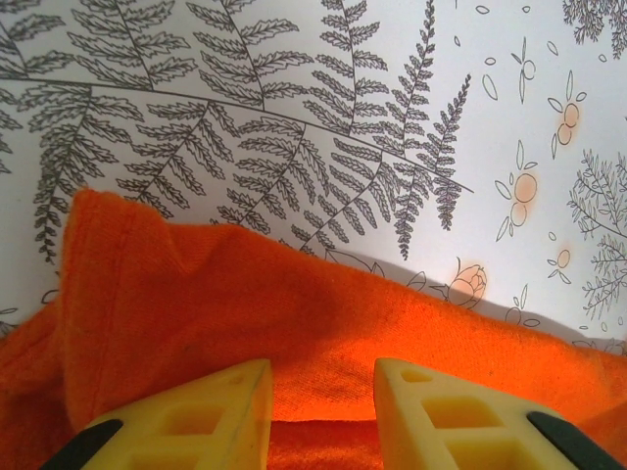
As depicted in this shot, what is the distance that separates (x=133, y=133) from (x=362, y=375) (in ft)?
0.273

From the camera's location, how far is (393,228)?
11.6 cm

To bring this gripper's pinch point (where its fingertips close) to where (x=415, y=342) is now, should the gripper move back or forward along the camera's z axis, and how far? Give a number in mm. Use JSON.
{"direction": "forward", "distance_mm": 19}

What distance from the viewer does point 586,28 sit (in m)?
0.144

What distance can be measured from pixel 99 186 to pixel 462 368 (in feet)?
0.383

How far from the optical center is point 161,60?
0.080 meters

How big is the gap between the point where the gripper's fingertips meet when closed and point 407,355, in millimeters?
32

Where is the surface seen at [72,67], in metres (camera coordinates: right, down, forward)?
(-0.047, -0.033, 0.073)

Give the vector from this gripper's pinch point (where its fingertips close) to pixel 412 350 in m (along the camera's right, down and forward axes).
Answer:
(0.027, 0.000, 0.020)

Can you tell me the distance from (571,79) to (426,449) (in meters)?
0.152

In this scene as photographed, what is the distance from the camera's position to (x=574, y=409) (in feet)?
0.534

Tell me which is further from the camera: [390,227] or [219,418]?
[390,227]

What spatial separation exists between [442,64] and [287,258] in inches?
3.01

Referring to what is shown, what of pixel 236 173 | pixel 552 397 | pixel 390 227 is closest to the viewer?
pixel 236 173

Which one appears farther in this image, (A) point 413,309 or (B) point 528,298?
(B) point 528,298

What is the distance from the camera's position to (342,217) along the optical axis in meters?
0.107

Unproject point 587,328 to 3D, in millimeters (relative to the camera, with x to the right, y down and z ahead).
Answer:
(129, 44, 180)

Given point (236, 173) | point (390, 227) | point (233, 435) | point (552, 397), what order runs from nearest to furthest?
point (233, 435) < point (236, 173) < point (390, 227) < point (552, 397)

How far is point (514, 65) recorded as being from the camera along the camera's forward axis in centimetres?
12.9

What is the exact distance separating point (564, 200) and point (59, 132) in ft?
0.566

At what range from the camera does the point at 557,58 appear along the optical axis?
13.9 centimetres

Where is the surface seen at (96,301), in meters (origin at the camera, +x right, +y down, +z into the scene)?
(-0.043, 0.013, 0.073)

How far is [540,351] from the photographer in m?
0.142

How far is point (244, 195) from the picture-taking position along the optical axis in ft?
0.304

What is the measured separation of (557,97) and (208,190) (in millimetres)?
135

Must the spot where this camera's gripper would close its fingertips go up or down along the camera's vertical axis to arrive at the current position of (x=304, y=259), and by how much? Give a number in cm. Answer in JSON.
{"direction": "up", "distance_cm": 2.8}

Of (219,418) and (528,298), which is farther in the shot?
(528,298)
